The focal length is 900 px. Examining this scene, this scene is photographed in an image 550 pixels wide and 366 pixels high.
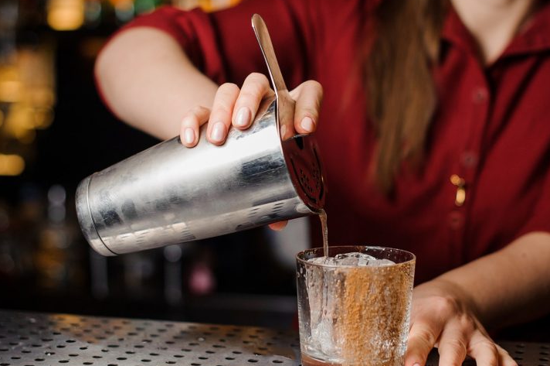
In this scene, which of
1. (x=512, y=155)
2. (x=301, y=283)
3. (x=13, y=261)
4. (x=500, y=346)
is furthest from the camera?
(x=13, y=261)

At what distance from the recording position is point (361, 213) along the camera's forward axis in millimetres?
1772

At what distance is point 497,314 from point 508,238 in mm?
414

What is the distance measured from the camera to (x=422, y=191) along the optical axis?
67.9 inches

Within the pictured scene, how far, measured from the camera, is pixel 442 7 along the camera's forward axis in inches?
69.0

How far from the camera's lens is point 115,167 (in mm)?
1125

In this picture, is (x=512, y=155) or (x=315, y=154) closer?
(x=315, y=154)

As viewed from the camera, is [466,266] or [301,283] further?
[466,266]

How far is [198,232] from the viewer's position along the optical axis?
1082mm

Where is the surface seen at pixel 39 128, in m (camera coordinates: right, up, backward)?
(-0.96, 0.22, -3.68)

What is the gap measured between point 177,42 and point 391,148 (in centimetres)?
45

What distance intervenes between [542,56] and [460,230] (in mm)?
374

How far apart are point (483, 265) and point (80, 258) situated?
2399mm

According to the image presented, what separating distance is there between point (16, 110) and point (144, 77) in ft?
8.05

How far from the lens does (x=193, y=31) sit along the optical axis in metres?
1.64

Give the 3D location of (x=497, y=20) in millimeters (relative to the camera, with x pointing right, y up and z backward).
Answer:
(438, 319, -1758)

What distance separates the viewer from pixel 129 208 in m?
1.10

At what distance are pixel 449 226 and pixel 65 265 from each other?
2.09 metres

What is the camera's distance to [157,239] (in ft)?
3.66

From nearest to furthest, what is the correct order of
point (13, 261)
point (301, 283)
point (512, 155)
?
point (301, 283) < point (512, 155) < point (13, 261)

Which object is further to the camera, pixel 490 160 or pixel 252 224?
pixel 490 160

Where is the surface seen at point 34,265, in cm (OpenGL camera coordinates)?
(-93, -32, -349)

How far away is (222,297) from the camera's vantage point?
3.14 metres
